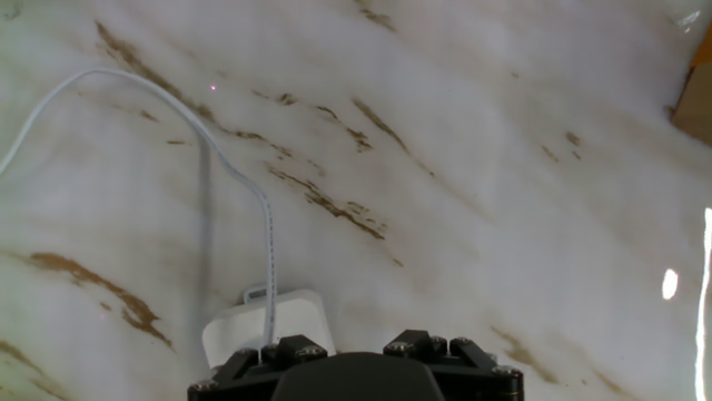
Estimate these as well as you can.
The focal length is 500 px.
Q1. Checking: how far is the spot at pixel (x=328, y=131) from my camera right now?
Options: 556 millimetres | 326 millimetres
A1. 326 millimetres

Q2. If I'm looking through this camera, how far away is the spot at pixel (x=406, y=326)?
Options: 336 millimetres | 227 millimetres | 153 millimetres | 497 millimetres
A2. 336 millimetres

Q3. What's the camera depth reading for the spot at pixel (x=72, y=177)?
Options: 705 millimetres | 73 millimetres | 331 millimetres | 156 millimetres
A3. 331 millimetres

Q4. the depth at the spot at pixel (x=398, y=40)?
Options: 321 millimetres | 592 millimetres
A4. 321 millimetres

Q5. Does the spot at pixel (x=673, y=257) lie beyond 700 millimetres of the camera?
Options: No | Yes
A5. No

